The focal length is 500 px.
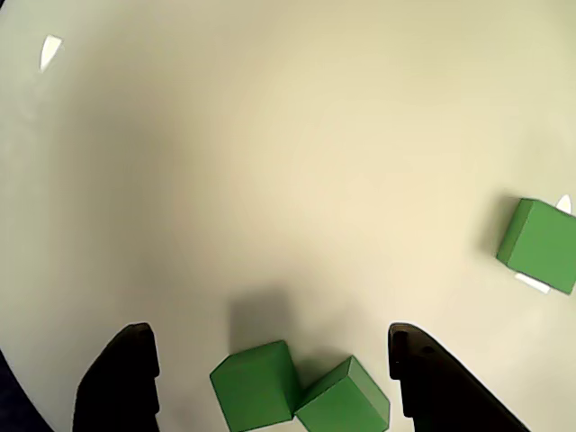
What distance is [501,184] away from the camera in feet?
0.536

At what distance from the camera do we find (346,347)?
175 mm

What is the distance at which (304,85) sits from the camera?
17.0 cm

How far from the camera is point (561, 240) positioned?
0.147 meters

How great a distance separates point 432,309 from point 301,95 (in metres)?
0.089

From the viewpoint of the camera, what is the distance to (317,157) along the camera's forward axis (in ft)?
0.565

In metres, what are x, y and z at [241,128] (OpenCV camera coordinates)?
(-0.029, -0.030, 0.174)

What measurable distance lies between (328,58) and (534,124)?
78 mm

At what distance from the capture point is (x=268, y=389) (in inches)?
6.03

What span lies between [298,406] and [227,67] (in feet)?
0.404

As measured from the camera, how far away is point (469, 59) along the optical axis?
0.161m

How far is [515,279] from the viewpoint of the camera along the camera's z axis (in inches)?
6.41

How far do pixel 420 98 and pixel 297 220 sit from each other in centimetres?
6.1

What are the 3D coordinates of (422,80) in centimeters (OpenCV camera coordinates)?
(3.4, -4.6, 16.5)

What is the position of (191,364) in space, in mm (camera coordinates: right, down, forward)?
(-53, 60, 183)

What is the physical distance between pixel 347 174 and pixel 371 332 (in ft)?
0.187

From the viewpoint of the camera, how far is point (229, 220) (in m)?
0.178

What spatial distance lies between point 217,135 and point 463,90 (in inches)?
3.53
